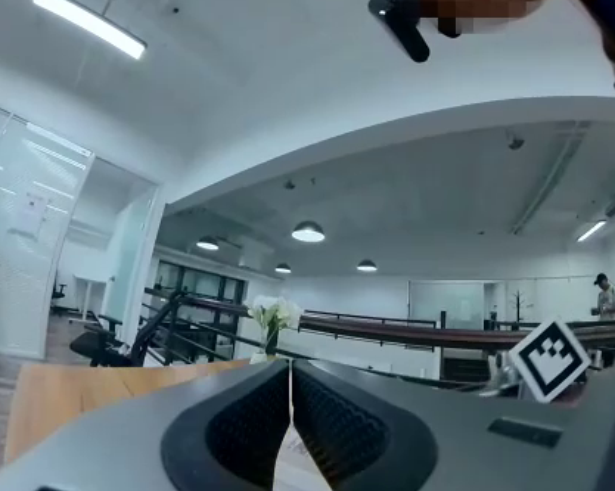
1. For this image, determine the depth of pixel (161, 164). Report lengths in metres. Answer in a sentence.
Pixel (161, 164) appears at a camera distance of 2.66m.
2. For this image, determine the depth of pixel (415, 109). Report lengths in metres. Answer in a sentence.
Pixel (415, 109) appears at a camera distance of 1.19m.
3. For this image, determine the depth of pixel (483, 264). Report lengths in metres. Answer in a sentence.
Pixel (483, 264) appears at a camera distance of 5.61m.
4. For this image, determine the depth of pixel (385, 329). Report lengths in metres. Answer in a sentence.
Pixel (385, 329) appears at a camera distance of 1.06m.
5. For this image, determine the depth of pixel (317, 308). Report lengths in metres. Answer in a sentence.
Pixel (317, 308) appears at a camera distance of 7.57m.
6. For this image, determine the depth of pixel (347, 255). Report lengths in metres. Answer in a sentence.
Pixel (347, 255) appears at a camera distance of 7.19m.
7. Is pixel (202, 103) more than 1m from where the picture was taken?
Yes.
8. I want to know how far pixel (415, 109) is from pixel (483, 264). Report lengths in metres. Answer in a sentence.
The segment joining pixel (415, 109) and pixel (483, 264) has a length of 6.41m.
